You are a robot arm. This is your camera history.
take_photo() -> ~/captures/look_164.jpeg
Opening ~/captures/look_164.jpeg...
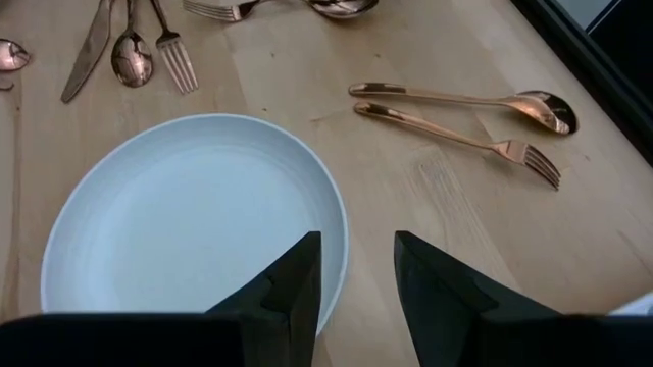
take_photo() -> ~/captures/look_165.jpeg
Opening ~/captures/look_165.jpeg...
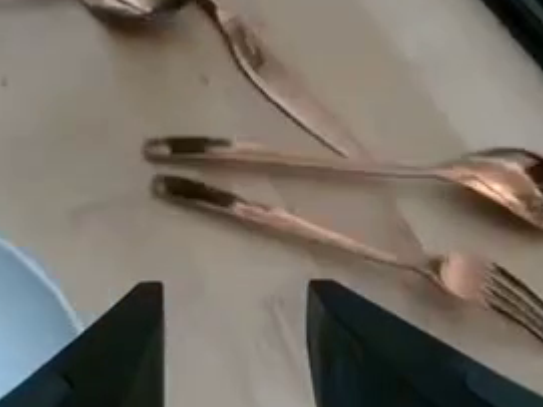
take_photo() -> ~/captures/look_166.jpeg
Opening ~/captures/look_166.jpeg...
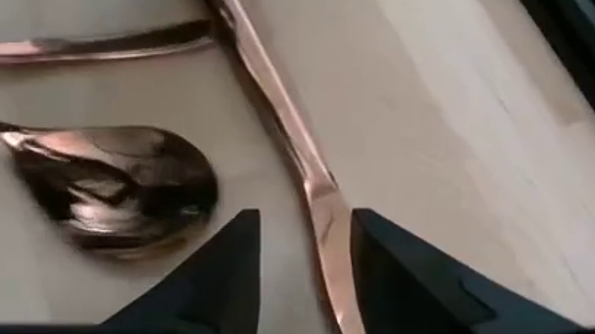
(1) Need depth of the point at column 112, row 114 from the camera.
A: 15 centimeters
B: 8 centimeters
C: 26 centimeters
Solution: A
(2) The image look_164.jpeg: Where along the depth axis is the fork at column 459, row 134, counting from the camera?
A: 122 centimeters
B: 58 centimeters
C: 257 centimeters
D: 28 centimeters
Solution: D
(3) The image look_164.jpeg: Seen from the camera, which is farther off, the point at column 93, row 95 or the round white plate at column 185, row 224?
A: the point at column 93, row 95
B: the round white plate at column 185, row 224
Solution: A
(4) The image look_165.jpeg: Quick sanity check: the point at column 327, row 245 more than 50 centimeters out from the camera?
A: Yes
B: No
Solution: B
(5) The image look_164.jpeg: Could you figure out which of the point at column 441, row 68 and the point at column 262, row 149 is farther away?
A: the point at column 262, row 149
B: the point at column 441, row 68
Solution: B
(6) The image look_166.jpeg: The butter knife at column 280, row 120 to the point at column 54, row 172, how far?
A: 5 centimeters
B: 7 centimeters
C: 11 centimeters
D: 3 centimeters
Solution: B
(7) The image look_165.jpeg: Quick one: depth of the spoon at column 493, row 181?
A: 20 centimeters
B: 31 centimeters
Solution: B
